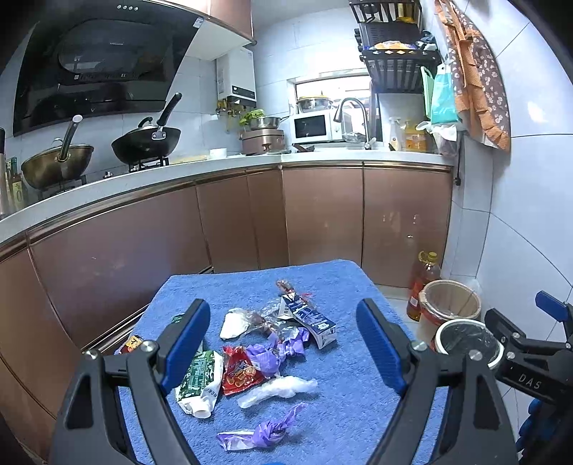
When you look at this photo, can you tell me which of the two, pixel <385, 258> or pixel <111, 179>, is positioned farther away from the camera that took it?
Pixel <385, 258>.
Is pixel <130, 265> more remote from the camera than pixel <351, 104>? (yes/no)
No.
Can you see whether pixel <314, 381> or pixel <352, 181> is farther from the camera?
Pixel <352, 181>.
So how far away from us is pixel <313, 133> in this picture?
1.503 metres.
